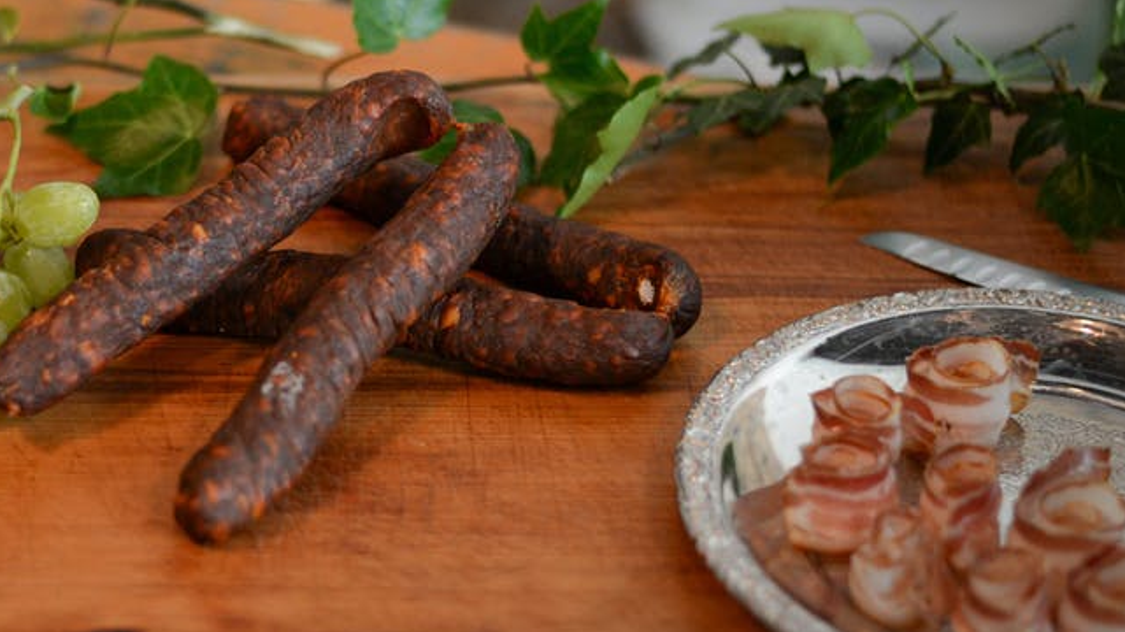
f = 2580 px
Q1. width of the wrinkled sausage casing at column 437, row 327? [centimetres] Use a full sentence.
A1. The wrinkled sausage casing at column 437, row 327 measures 2.3 cm across.

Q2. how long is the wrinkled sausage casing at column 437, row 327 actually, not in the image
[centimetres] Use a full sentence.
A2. Physically, the wrinkled sausage casing at column 437, row 327 is about 17.7 cm in length.

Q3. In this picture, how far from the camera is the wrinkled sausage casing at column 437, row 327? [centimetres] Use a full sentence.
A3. From the viewpoint of this photo, the wrinkled sausage casing at column 437, row 327 is 76.6 cm away.

